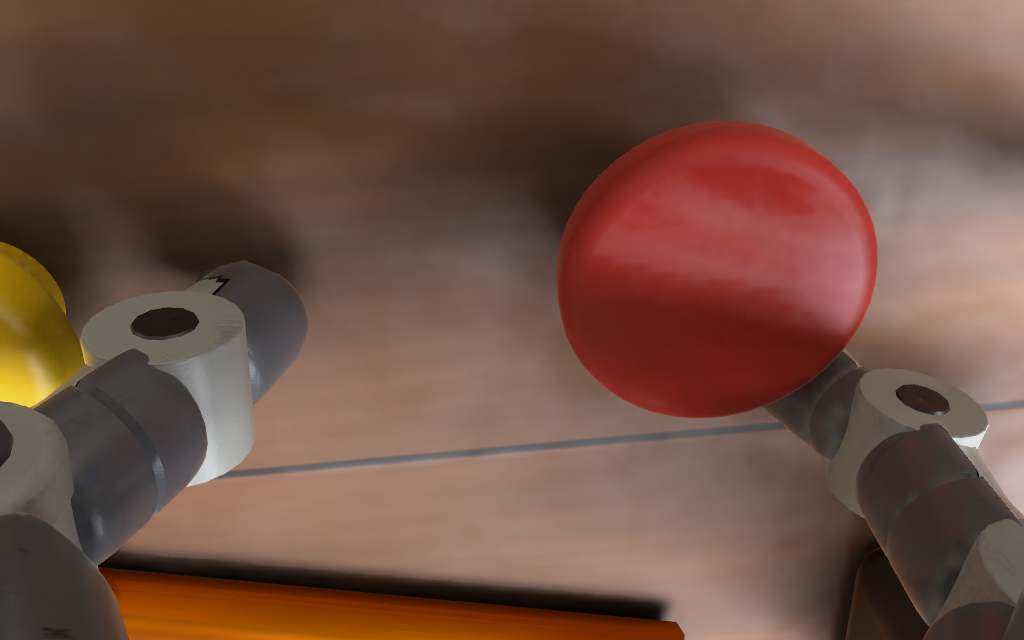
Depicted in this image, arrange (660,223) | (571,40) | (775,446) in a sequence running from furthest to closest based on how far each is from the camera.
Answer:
(775,446)
(571,40)
(660,223)

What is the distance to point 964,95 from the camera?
0.490 ft

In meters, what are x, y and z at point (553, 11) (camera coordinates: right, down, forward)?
(0.008, -0.058, 0.141)

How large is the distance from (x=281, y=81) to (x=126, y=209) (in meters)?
0.046

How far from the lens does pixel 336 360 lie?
7.07 inches

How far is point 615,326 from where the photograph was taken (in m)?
0.133

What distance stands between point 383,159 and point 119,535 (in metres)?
0.085

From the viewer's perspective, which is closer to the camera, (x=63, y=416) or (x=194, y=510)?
(x=63, y=416)

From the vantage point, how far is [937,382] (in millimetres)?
138

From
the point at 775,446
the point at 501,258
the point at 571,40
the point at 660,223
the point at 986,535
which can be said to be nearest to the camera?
the point at 986,535

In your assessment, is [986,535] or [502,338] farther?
[502,338]

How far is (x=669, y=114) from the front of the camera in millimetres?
151

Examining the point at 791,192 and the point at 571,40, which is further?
the point at 571,40

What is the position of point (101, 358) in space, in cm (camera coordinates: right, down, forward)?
(-6.5, 0.6, 11.8)

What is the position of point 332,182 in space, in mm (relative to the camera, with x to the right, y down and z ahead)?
(-38, -29, 158)

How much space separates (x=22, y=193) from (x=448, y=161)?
0.091 m

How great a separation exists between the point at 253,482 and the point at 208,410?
80 millimetres

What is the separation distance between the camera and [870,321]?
0.175m

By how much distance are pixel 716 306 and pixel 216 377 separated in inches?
3.38

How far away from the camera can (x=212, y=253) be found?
165 mm

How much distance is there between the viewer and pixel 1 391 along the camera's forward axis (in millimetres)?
139

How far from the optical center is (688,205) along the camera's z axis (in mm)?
121
